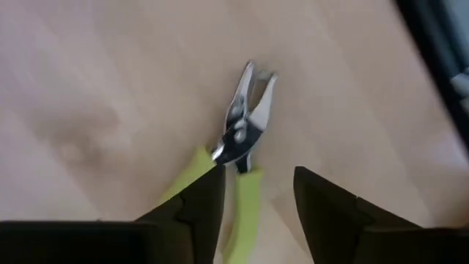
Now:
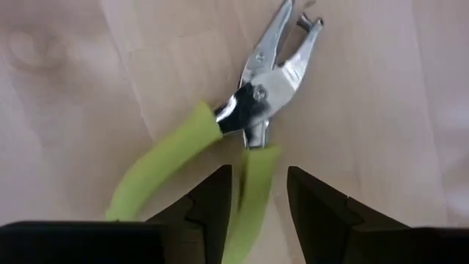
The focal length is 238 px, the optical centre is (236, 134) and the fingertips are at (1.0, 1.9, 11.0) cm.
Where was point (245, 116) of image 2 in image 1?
[232, 150]
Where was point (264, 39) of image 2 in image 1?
[237, 99]
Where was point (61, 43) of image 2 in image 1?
[92, 140]
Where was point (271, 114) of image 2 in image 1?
[252, 145]
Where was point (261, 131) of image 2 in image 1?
[247, 160]
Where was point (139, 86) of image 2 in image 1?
[150, 154]
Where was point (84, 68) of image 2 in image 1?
[112, 153]
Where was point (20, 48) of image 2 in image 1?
[68, 152]
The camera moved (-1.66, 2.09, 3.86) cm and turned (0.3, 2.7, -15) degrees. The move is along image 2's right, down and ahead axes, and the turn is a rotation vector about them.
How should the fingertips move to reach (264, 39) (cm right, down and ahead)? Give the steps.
Same point in image 1: (237, 99)
Lens distortion: small
With the camera's turn undone = (237, 99) rotated by (-0.3, -2.7, 15) degrees = (235, 100)
Parallax in y = 100 − 39 = 61 px
Pixels from centre = 100 − 134 = -34 px
Depth = (focal length × move down − pixels from centre × move ahead) / parallax = (238 × 2.09 − (-34) × 3.86) / 61 = (497.42 − (-131.24)) / 61 = 628.66 / 61 = 10.3 cm
Right of the camera = (x − centre x) × depth / focal length = (264 − 236) × 10.3 / 238 = 1.2 cm
Down from the camera = (y − centre y) × depth / focal length = (39 − 134) × 10.3 / 238 = -4.1 cm
Offset = (right, down, depth) − fingertips = (1.2, -4.1, 10.3) − (1.0, 1.9, 11.0) = (0.2, -6.0, -0.7) cm
Would closing now pinch that exact spot? no
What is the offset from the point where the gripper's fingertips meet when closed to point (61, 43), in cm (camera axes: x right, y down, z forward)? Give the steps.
Same point in image 1: (92, 140)
Lens distortion: small
With the camera's turn undone = (92, 140) rotated by (-0.3, -2.7, 15) degrees = (80, 101)
Parallax in y = 101 − 43 = 58 px
Pixels from centre = 101 − 134 = -33 px
Depth = (focal length × move down − pixels from centre × move ahead) / parallax = (238 × 2.09 − (-33) × 3.86) / 58 = (497.42 − (-127.38)) / 58 = 624.8 / 58 = 10.8 cm
Right of the camera ≈ -8.1 cm
Down from the camera ≈ -4.2 cm
Offset = (right, down, depth) − fingertips = (-8.1, -4.2, 10.8) − (1.0, 1.9, 11.0) = (-9.1, -6.1, -0.2) cm
Would closing now pinch that exact spot? no
